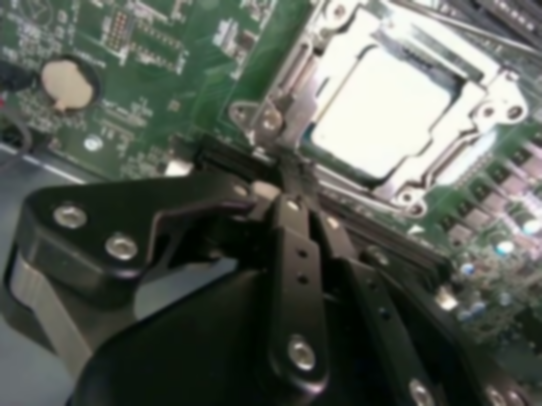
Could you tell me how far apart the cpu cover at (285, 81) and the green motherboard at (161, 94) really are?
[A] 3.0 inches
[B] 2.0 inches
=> [B]
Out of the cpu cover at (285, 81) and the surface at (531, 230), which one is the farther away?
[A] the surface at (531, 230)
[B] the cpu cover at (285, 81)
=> [A]
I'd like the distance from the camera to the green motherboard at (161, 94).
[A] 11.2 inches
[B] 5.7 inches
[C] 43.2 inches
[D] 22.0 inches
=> [B]
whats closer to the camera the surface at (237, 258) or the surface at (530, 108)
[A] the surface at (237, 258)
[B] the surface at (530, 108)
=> [A]
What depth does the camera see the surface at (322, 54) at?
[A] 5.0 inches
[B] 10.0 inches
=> [A]
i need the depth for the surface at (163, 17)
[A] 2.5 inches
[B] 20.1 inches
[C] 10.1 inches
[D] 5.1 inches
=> [D]
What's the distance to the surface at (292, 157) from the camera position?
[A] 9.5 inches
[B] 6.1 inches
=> [B]
